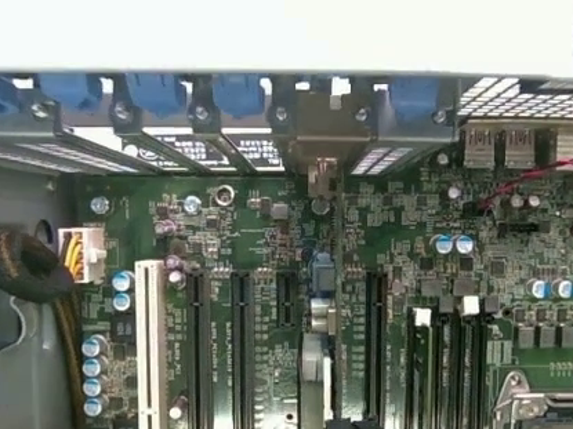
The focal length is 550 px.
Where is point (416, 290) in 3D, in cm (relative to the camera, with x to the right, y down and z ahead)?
(6.0, 3.5, 24.8)

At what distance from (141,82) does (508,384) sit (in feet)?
0.690

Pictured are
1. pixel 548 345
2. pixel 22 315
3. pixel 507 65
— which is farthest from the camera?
pixel 548 345

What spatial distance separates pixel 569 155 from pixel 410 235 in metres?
0.075

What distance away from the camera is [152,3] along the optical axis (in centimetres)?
10.3

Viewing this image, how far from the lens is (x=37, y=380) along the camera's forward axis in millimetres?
227

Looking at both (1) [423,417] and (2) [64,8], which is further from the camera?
(1) [423,417]

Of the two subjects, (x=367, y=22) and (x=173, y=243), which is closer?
(x=367, y=22)

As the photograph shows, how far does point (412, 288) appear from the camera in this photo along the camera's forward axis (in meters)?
0.248

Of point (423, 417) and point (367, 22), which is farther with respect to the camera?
point (423, 417)

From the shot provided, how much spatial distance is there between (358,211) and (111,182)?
11.3 centimetres

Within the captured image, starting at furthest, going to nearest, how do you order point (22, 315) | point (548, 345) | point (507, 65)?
1. point (548, 345)
2. point (22, 315)
3. point (507, 65)

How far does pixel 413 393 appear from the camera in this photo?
245 millimetres

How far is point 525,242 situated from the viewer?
24.7cm

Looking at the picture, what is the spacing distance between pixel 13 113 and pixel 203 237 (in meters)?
0.118

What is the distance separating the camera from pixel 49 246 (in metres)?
0.241

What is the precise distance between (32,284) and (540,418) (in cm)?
22.7

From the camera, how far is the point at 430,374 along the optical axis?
0.243 metres

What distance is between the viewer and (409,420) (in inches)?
9.63

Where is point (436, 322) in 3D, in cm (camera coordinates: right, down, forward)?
(6.7, 4.8, 23.5)

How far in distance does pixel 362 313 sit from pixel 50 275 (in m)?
0.132

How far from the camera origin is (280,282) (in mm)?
248

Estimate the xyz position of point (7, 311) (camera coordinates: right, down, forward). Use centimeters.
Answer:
(-10.5, 3.7, 20.9)
